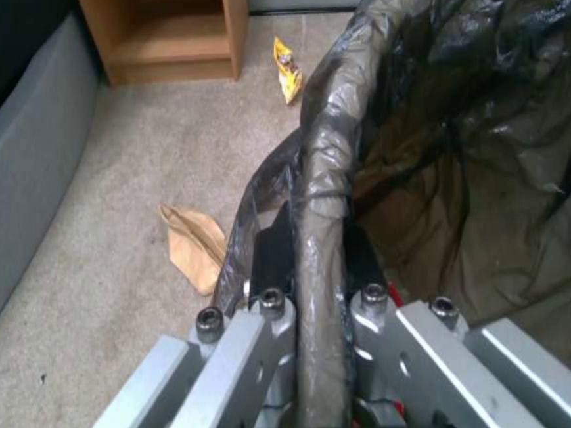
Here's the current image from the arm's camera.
**Need depth of the spot at pixel (86, 394) from the camera.**
51.9 cm.

**How far back from the lens is the spot at pixel (26, 8)?**
66.0 cm.

**Which object lies further away from the lens, the spot at pixel (45, 414) or the spot at pixel (160, 10)?**
The spot at pixel (160, 10).

**How far are the spot at pixel (45, 414) and the spot at pixel (160, 10) from each other?**
91.1 cm.

